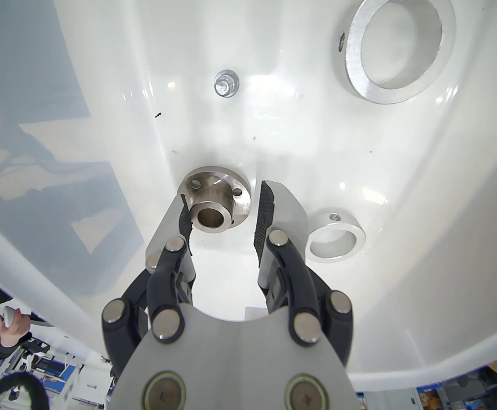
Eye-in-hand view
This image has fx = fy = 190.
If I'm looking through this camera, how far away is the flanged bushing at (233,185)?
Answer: 0.127 metres
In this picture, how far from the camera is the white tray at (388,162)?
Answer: 0.117 metres
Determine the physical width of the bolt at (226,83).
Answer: 0.013 metres
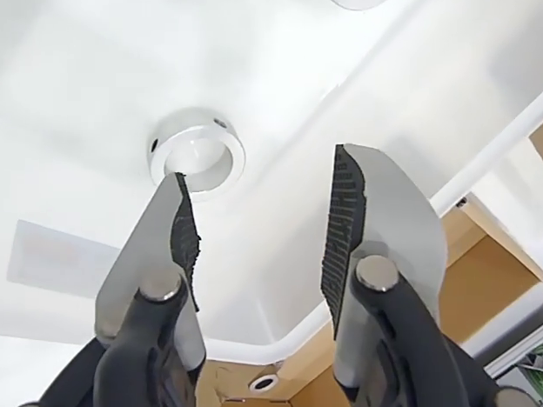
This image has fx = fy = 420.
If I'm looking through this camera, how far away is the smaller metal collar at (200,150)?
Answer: 0.231 metres
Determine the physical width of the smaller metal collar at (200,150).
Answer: 0.048 metres
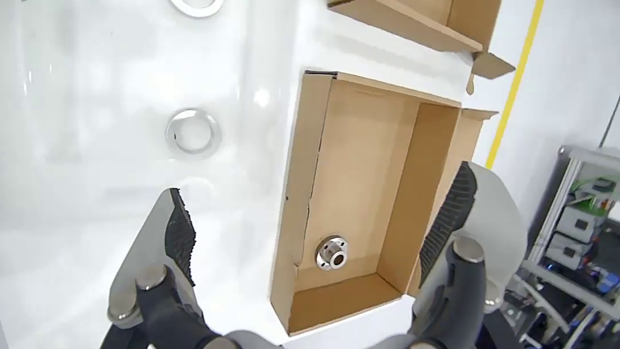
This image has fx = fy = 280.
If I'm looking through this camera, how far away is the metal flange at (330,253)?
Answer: 0.406 metres
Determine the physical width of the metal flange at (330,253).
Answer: 0.048 metres
